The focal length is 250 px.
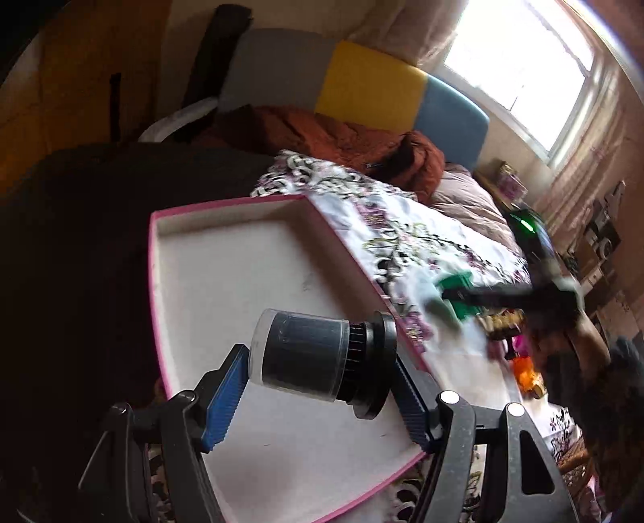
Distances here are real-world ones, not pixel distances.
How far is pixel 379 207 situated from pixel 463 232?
230 millimetres

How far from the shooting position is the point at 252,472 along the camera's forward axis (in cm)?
12.9

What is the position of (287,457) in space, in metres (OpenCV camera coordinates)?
(-0.021, 0.126, 0.143)

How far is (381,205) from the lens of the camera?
41.4 centimetres

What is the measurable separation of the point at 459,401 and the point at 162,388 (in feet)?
0.623

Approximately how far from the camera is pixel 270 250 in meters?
0.264

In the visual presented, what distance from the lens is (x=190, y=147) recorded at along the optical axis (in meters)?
0.385

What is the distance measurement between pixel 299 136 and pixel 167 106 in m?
0.984

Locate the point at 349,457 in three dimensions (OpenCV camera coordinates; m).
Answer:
(0.025, 0.134, 0.153)

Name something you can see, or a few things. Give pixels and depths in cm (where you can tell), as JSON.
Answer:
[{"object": "orange blanket", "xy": [342, 137], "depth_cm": 67.8}, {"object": "pink-rimmed white tray", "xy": [226, 266], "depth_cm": 23.4}, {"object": "clear cap", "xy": [318, 354]}]

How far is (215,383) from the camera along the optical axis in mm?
78

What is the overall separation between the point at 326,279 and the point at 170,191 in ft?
0.839

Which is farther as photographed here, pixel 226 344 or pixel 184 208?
pixel 184 208

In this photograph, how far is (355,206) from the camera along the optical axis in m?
0.384

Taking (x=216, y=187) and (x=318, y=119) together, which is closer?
(x=216, y=187)

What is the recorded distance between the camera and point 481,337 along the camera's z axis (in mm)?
285

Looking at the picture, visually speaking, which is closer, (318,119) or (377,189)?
(377,189)

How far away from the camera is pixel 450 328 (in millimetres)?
273
